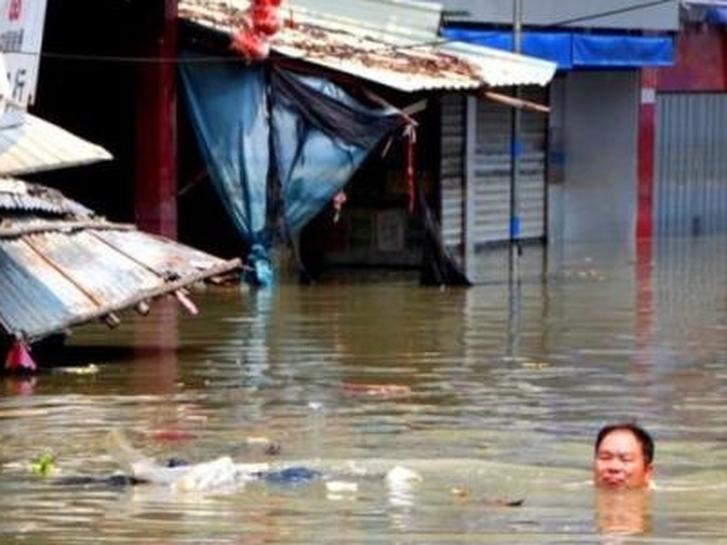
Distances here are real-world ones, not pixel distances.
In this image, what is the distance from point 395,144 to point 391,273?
1.41 meters

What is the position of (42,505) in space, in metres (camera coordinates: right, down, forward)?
(-1.47, 1.07, 13.47)

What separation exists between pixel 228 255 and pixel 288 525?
1575 cm

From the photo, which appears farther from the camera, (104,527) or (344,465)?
(344,465)

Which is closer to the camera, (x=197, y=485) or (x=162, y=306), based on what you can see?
(x=197, y=485)

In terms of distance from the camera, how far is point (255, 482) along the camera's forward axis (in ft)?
46.5

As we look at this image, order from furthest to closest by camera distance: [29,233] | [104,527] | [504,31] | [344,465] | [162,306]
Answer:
[504,31]
[162,306]
[29,233]
[344,465]
[104,527]

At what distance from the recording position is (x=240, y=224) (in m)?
27.2

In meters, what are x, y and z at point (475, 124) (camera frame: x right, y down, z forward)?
(1.27, -1.69, 33.61)

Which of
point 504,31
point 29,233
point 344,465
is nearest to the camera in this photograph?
point 344,465

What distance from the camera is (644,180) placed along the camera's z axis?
37935 mm

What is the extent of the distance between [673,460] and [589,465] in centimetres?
58

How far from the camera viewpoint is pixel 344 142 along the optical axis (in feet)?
89.2

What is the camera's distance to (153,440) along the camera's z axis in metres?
16.3

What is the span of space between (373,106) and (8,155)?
9.07 meters

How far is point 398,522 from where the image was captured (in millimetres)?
13007

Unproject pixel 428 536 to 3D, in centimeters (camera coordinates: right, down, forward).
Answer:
(27, 113, 1255)

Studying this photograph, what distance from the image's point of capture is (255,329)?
23459 millimetres

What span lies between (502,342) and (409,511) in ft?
30.2

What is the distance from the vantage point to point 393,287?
28180 millimetres

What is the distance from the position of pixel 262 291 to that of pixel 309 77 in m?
2.06

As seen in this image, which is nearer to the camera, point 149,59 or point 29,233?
point 29,233

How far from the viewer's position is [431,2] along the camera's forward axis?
1236 inches
